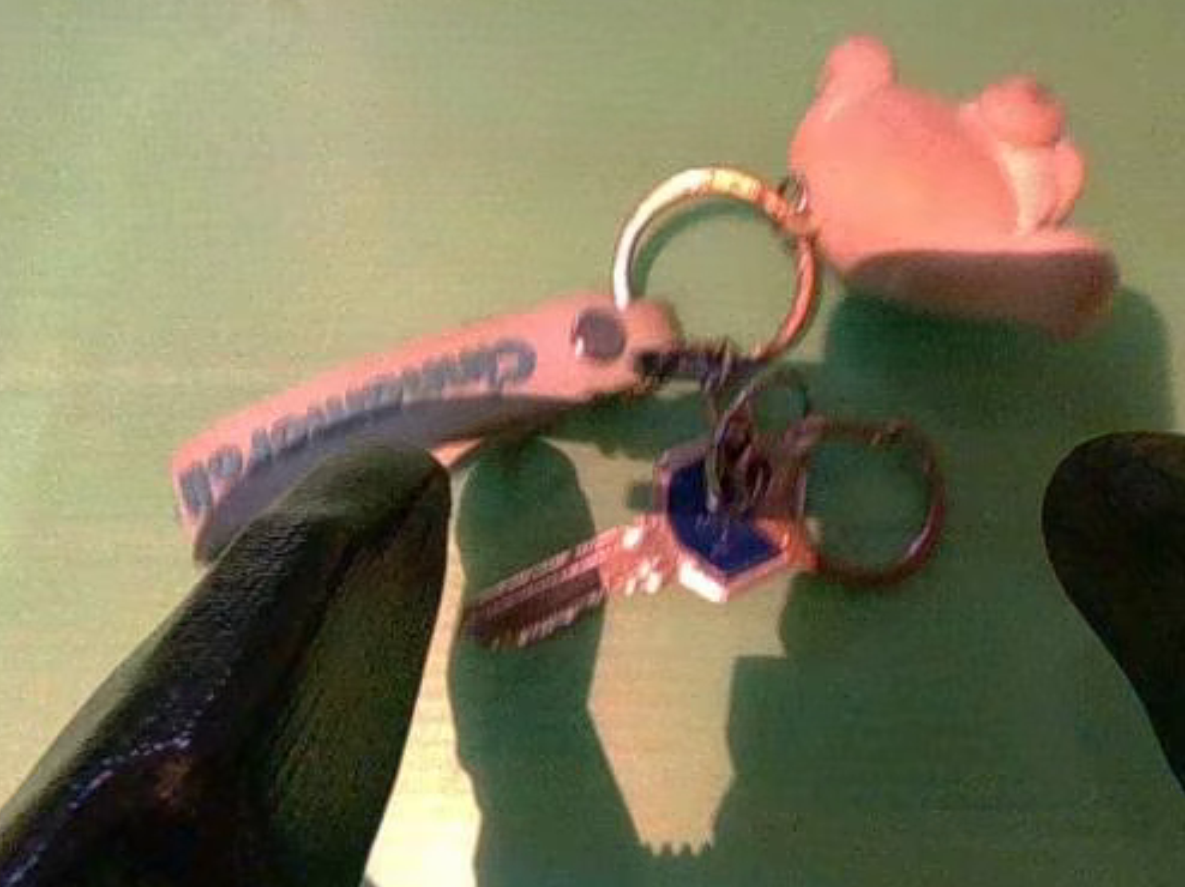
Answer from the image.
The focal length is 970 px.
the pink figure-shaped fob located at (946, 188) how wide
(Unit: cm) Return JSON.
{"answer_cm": 3.3}
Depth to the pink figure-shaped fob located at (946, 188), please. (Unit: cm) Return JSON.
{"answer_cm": 10.9}
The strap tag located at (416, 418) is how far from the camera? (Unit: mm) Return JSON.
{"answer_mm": 111}
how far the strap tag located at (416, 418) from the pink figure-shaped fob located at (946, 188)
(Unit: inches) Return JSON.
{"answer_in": 2.6}
